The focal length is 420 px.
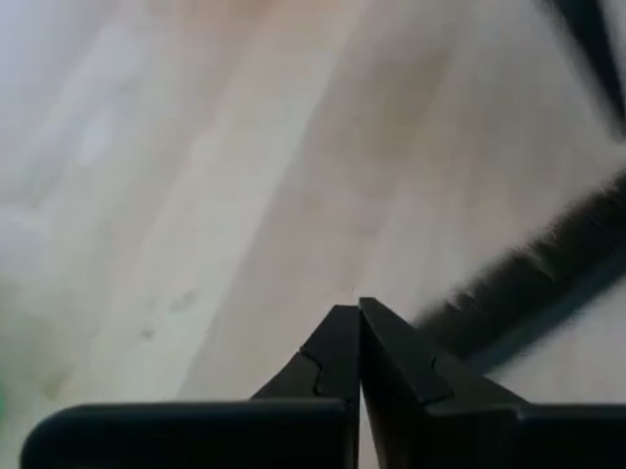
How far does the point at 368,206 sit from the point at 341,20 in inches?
3.97

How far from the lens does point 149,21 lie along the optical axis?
0.233m

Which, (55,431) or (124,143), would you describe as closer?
(55,431)

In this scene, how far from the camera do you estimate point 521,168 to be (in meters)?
0.162

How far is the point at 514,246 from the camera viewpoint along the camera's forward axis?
0.502 feet

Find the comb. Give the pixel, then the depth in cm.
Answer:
(553,262), 13.9 cm

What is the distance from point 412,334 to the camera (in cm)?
8.3

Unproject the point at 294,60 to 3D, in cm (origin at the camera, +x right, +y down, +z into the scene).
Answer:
(-0.9, -8.4, 20.3)

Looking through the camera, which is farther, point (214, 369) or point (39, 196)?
point (39, 196)

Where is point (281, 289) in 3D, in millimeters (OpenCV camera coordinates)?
(-12, 22, 165)

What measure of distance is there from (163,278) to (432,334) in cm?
10.9

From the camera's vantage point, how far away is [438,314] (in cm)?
14.8

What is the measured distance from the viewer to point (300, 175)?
181 mm

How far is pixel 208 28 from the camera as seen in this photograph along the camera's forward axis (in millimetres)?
222

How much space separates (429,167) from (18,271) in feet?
0.617

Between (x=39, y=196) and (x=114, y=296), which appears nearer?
(x=114, y=296)

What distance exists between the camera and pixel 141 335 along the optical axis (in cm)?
16.9

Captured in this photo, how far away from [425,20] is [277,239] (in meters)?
0.124
